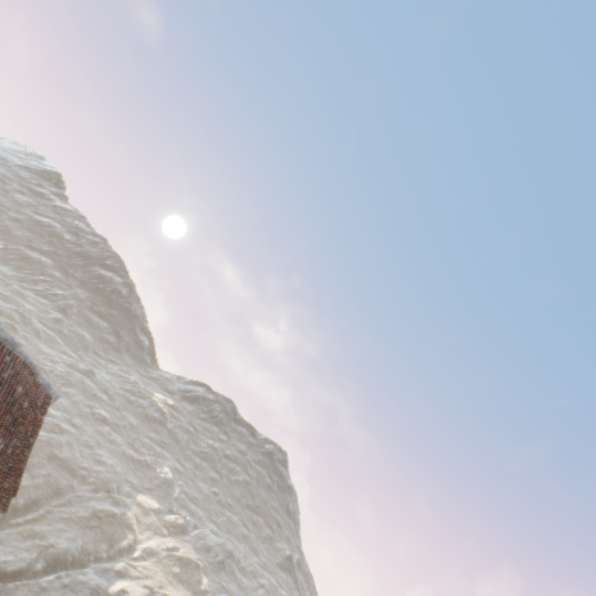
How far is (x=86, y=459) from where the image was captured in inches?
1959

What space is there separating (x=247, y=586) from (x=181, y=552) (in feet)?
48.4

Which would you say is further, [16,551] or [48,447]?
[48,447]

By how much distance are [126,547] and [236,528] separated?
37.1 m

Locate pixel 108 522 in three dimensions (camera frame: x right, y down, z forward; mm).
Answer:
(-19303, 23211, 42073)

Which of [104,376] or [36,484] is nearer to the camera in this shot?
[36,484]

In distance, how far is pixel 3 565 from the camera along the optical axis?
29.2 meters

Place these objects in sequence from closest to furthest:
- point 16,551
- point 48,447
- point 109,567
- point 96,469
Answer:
point 16,551 → point 109,567 → point 48,447 → point 96,469

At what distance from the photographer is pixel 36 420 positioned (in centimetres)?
1409

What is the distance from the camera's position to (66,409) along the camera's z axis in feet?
187

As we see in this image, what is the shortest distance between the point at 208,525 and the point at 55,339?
1691 inches

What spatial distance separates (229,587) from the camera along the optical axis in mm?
50961

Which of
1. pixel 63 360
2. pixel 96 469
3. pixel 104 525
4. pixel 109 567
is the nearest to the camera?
pixel 109 567

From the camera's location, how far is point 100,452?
53941mm

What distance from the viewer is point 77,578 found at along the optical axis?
3270cm

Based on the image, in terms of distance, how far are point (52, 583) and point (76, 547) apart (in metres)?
5.33

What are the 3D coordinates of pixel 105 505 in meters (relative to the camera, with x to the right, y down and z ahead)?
(-20.63, 22.69, 44.55)

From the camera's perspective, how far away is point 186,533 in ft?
181

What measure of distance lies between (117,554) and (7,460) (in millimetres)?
35755

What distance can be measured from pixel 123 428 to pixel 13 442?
61.1 metres

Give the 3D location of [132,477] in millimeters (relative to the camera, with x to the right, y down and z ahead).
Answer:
(-22680, 25133, 57069)

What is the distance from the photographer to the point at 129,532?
44.0 meters

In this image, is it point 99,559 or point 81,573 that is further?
point 99,559
